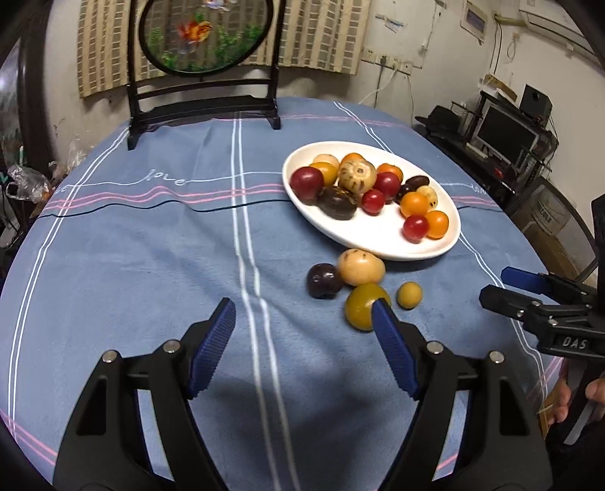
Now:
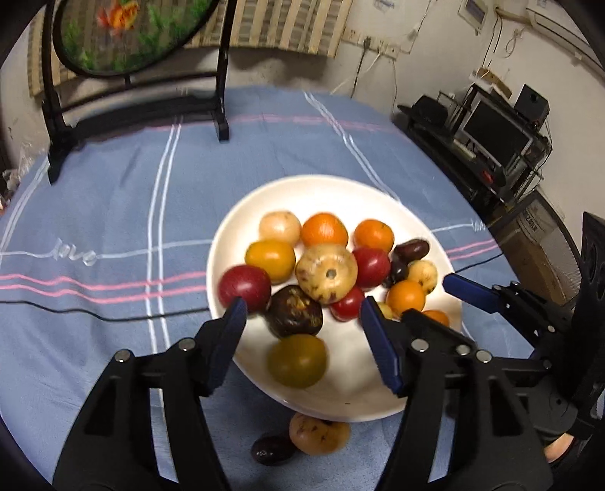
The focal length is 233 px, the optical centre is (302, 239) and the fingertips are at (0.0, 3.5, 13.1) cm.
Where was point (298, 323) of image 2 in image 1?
[342, 199]
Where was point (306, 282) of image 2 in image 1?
[345, 174]
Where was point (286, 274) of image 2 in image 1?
[332, 181]
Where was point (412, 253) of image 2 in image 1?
[416, 182]
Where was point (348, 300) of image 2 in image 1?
[372, 195]
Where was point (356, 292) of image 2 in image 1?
[377, 192]
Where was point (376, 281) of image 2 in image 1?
[390, 191]
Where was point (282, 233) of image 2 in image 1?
[329, 161]
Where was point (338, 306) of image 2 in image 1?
[366, 199]
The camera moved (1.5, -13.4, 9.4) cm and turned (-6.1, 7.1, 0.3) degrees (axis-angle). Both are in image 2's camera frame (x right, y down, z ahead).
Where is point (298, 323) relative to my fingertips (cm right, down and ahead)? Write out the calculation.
Same point in image 1: (342, 199)
Lens distortion: small
Corrected for the turn = (342, 199) rotated by (6.1, -7.1, -0.3) degrees = (313, 173)
Shift in y = 173 − 323 = -150 px
Pixels from centre = 173 − 239 = -66 px
Depth = (focal length × move down − pixels from centre × move ahead) / shift = (233 × (-13.4) − (-66) × 9.4) / (-150) = (-3122.2 − (-620.4)) / (-150) = -2501.8 / (-150) = 16.7 cm
Right of the camera ≈ -0.2 cm
Down from the camera ≈ 6.3 cm
From the fingertips = (right, down, depth) − fingertips = (-0.2, 6.3, 16.7) − (0.0, 3.5, 13.1) = (-0.2, 2.8, 3.6) cm
Between the fingers? no
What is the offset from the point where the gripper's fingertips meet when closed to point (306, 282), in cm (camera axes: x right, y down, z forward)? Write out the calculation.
Same point in image 1: (345, 174)
Lens distortion: small
Corrected for the turn = (345, 174) rotated by (6.1, -7.1, -0.3) degrees = (316, 147)
Shift in y = 147 − 282 = -135 px
Pixels from centre = 147 − 239 = -92 px
Depth = (focal length × move down − pixels from centre × move ahead) / shift = (233 × (-13.4) − (-92) × 9.4) / (-135) = (-3122.2 − (-864.8)) / (-135) = -2257.4 / (-135) = 16.7 cm
Right of the camera = (x − centre x) × depth / focal length = (306 − 302) × 16.7 / 233 = 0.3 cm
Down from the camera = (y − centre y) × depth / focal length = (282 − 239) × 16.7 / 233 = 3.1 cm
From the fingertips = (right, down, depth) − fingertips = (0.3, 3.1, 16.7) − (0.0, 3.5, 13.1) = (0.3, -0.4, 3.6) cm
Between the fingers? no
